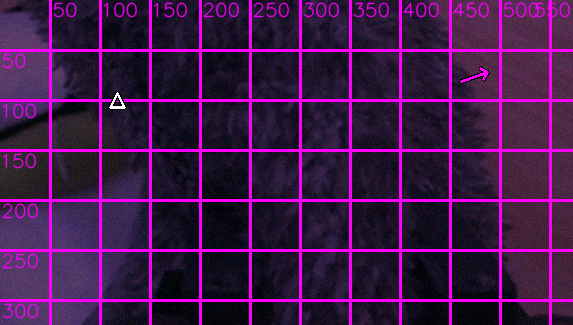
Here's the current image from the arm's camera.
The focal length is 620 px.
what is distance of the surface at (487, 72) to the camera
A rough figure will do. ~0.30 m
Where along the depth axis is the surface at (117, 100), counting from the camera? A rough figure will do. ~0.10 m
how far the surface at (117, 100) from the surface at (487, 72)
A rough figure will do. ~0.24 m
